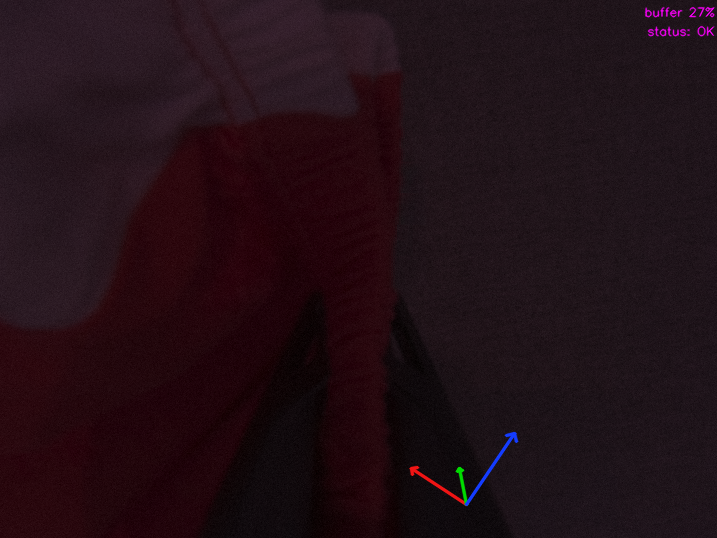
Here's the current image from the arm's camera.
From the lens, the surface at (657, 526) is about 6 inches away.
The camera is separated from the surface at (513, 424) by 6 inches.
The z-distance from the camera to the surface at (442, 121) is 5 inches.
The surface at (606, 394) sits 6 inches from the camera.
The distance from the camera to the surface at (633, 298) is 6 inches.
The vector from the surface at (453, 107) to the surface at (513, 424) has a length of 4 inches.
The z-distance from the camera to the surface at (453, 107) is 5 inches.
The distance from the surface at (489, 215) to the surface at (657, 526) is 5 inches.
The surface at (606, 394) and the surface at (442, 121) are 4 inches apart.
